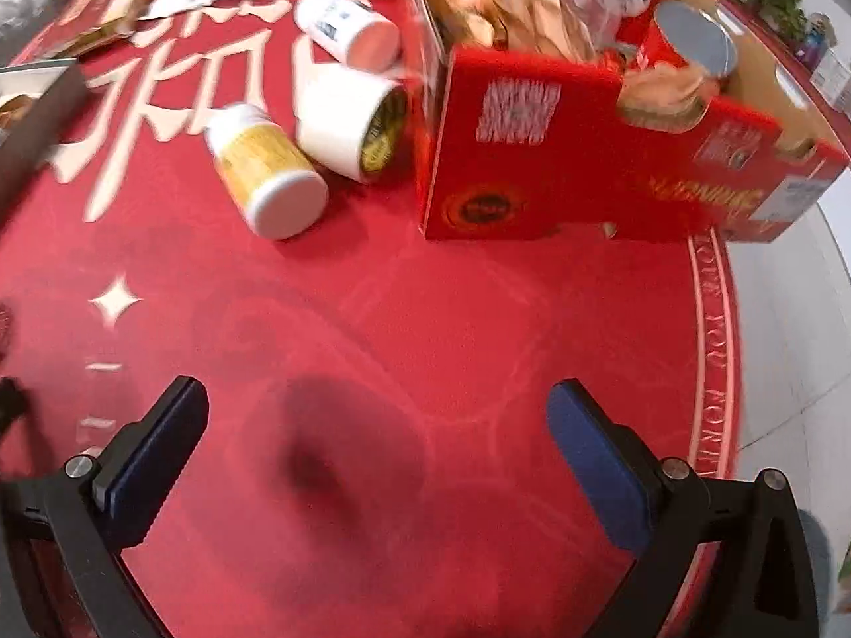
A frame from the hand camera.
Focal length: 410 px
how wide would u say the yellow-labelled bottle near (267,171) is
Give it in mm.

34 millimetres

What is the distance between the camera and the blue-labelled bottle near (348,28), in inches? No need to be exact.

8 inches

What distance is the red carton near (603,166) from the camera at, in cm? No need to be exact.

13 centimetres

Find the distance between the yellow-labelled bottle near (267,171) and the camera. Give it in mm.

149 millimetres

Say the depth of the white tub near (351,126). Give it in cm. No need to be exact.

15 centimetres

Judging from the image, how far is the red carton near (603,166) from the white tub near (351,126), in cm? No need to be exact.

10 centimetres

